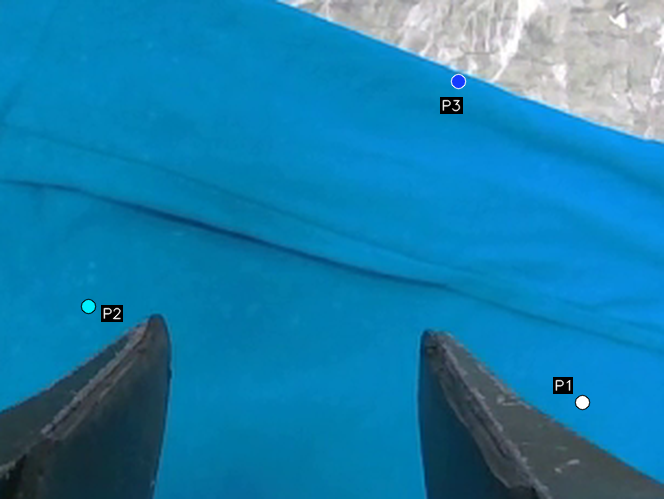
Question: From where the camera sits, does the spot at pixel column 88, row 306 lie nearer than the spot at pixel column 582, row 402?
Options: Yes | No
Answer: Yes

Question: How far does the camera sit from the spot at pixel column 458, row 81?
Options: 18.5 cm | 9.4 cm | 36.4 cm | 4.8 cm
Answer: 36.4 cm

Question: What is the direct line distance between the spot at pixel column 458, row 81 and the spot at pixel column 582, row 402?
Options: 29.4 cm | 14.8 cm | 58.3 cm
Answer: 14.8 cm

